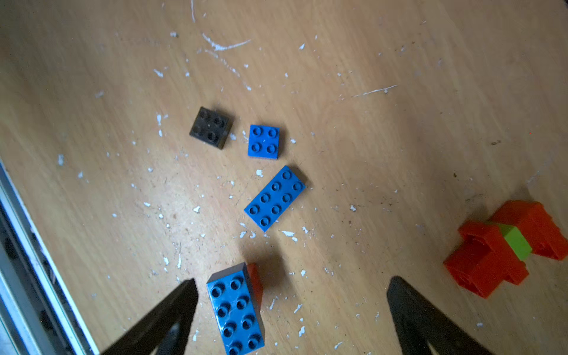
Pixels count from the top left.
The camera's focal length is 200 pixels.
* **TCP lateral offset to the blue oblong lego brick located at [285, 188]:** left: 0.4 centimeters
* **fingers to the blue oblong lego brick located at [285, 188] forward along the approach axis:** 12.1 centimeters
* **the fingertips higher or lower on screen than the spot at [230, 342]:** higher
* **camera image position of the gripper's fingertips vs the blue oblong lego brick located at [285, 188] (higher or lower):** lower
